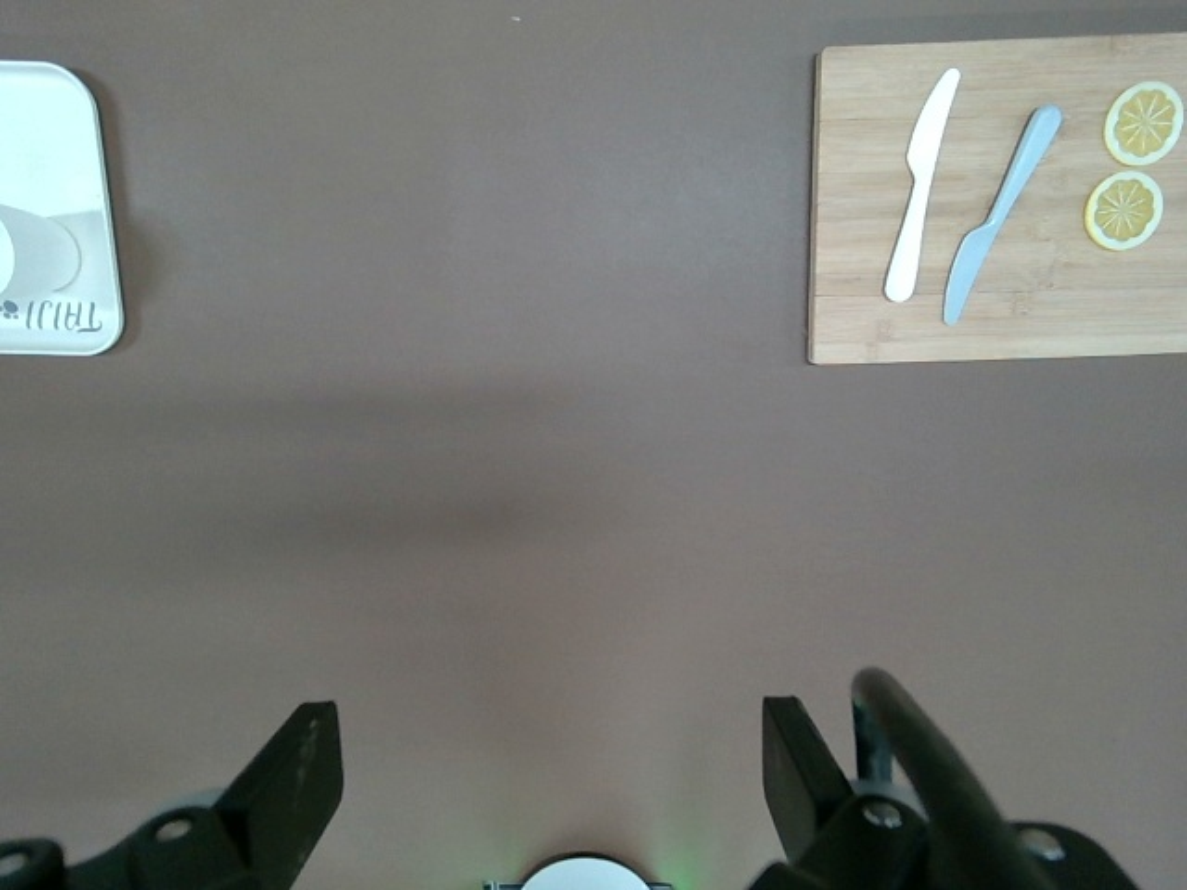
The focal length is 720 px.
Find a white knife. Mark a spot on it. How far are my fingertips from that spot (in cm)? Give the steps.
Where the fingertips would meet: at (550, 709), depth ≈ 16.4 cm
White knife: at (933, 119), depth ≈ 54.5 cm
Forward = object depth − fingertip depth = 54.5 − 16.4 = 38.1 cm
Right of the fingertips ≈ 26.8 cm
Down from the fingertips ≈ -31.1 cm
Distance = √(forward² + right² + down²) = √(38.1² + 26.8² + (-31.1)²) = 56.0 cm
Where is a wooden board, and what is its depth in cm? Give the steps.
Position in the image: (1052, 295)
Opposite edges: (993, 41), (1002, 358)
Apparent size = √((1002 − 993)² + (358 − 41)²) = 317 px
Actual size ≈ 24.1 cm
Distance from the camera = focal length × actual size / apparent size = 720 × 24.1 / 317 = 54.7 cm
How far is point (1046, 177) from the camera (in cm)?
55.5
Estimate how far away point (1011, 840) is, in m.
0.09
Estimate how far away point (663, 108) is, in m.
0.55
